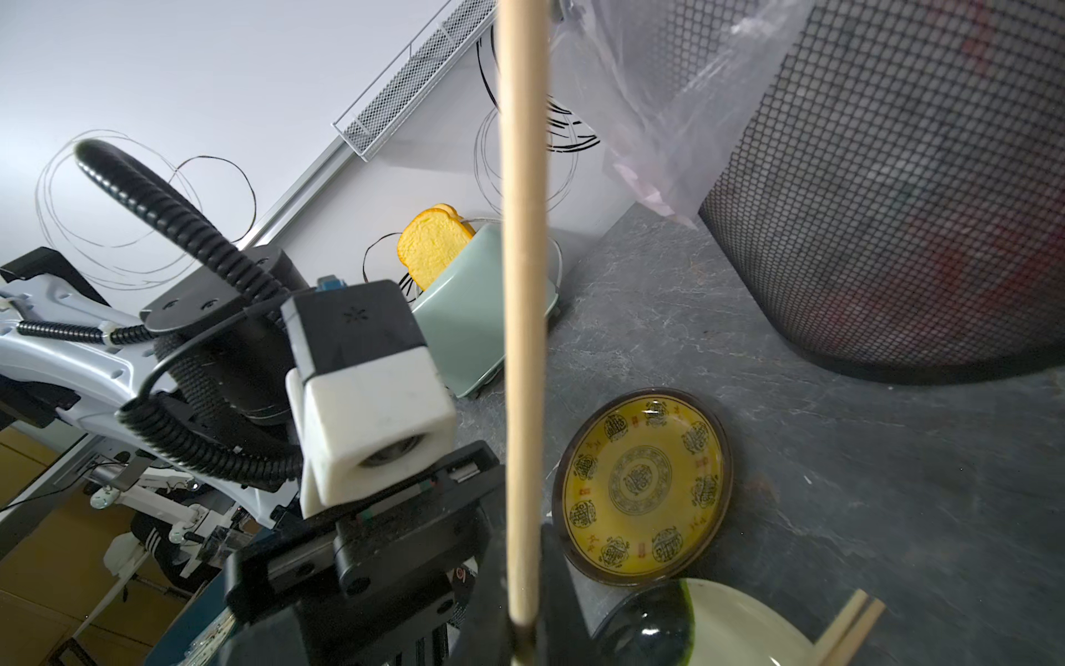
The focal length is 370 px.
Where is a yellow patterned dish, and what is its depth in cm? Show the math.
Location: (641, 493)
Edge pixels: (552, 509), (731, 464)
Size in pixels = √((731 - 552)² + (509 - 464)²) = 185 px
True size ≈ 14.5 cm
Distance from the camera = focal length × true size / size in pixels = 370 × 14.5 / 185 = 29.0 cm
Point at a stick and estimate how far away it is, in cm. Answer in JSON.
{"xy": [523, 24], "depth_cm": 3.8}
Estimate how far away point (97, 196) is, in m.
0.526
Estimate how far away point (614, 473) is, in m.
0.311
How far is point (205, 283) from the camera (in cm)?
15.6
